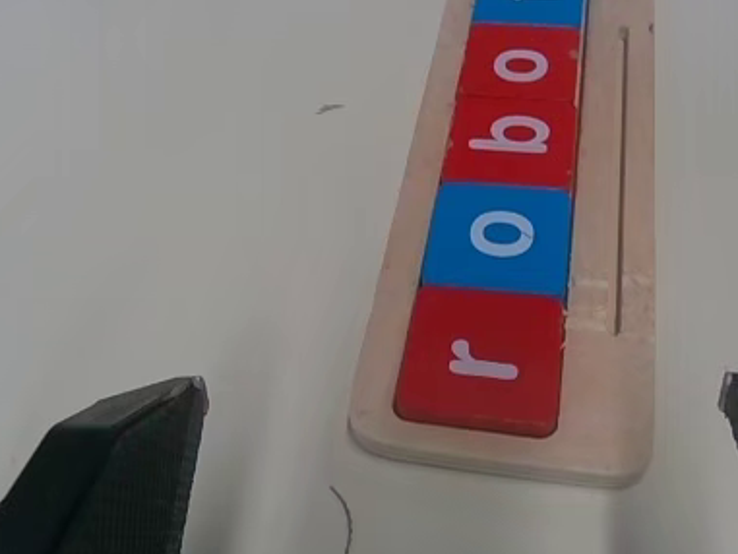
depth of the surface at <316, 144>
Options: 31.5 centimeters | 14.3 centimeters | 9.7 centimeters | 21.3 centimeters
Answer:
21.3 centimeters
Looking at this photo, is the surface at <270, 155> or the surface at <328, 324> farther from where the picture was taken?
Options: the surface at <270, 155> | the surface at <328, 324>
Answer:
the surface at <270, 155>
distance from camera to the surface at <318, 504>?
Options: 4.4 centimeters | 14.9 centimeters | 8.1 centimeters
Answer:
14.9 centimeters
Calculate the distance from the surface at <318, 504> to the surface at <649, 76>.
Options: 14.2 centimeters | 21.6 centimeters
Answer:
14.2 centimeters
